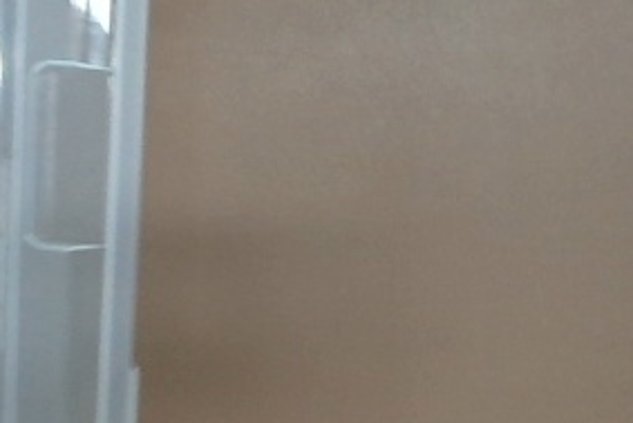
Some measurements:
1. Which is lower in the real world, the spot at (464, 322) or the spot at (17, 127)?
the spot at (464, 322)
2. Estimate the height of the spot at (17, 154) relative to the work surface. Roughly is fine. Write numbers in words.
one hundred forty-eight millimetres
